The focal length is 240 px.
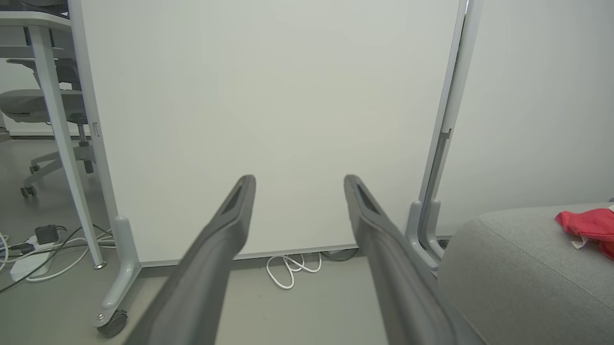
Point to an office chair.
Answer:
(24, 102)

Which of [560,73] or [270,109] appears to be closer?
[270,109]

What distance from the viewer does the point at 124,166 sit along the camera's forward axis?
2.006ft

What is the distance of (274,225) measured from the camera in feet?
2.475

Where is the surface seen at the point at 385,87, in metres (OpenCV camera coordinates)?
(0.226, -0.225, 0.675)

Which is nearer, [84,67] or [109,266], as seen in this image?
[84,67]

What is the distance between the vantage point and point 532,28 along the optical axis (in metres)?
0.688

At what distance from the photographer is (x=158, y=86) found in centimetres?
56.6

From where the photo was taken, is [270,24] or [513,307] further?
[270,24]

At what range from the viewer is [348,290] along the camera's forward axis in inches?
29.30

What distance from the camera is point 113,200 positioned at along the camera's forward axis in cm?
63.5

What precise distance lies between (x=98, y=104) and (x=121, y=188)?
0.225 m

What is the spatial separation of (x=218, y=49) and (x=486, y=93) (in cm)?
81.1

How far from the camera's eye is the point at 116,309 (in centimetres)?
58.9

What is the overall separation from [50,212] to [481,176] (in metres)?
2.037

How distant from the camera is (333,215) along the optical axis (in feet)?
2.576

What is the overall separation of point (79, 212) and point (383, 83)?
1.028 m

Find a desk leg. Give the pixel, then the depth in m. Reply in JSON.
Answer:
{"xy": [60, 139], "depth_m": 0.664}

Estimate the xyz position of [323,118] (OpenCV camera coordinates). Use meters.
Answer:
(0.045, -0.135, 0.670)
